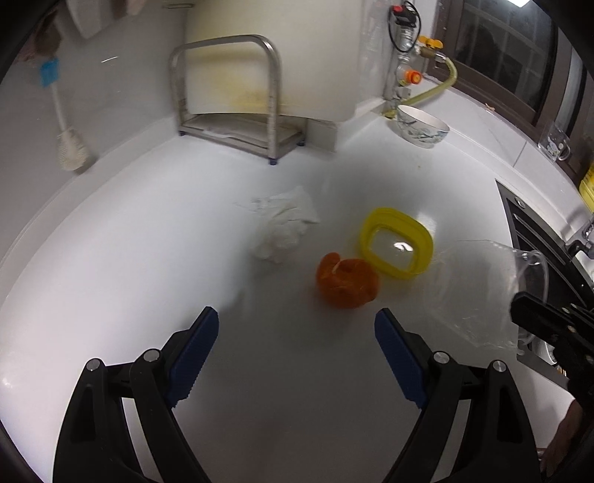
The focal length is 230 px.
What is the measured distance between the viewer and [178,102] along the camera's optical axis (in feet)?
0.934

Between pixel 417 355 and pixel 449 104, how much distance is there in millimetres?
587

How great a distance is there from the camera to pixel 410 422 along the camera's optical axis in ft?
0.378

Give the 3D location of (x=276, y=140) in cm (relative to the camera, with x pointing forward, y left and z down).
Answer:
(25.5, 2.5, -13.3)

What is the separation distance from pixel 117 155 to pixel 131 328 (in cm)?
27.8

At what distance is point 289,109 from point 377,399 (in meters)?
0.286

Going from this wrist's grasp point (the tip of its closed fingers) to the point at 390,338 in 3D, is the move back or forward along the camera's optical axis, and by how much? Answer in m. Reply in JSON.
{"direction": "back", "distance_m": 0.038}

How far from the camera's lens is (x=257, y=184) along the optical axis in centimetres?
25.3

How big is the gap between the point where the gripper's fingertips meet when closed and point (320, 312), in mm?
44

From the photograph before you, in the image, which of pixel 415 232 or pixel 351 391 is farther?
pixel 415 232

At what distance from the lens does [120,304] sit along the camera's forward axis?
0.496 ft

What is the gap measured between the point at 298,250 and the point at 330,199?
8.0 centimetres

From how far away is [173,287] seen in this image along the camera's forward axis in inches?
6.65

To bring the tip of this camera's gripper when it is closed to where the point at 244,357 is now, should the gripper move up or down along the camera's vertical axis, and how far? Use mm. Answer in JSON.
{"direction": "down", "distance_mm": 41}

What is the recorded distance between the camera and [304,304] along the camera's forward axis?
0.171 meters

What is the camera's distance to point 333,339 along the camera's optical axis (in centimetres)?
15.6

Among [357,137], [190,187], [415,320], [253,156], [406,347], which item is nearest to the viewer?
[406,347]

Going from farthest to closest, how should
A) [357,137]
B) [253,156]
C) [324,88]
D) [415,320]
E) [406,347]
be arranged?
[357,137] > [253,156] > [324,88] > [415,320] > [406,347]

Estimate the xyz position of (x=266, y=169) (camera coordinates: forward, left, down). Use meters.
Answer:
(0.273, 0.039, -0.100)

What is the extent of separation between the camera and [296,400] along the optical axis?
12.8cm

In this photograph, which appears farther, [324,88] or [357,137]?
[357,137]

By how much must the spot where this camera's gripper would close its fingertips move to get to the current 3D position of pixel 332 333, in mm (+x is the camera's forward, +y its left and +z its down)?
(28, -26, 27)

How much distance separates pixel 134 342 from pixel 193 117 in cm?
36.2

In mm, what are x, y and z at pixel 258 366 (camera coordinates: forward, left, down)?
(140, 26, 80)

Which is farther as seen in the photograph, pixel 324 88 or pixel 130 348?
pixel 324 88

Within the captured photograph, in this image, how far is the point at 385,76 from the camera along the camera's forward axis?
1.257 feet

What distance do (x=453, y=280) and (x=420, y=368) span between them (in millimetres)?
173
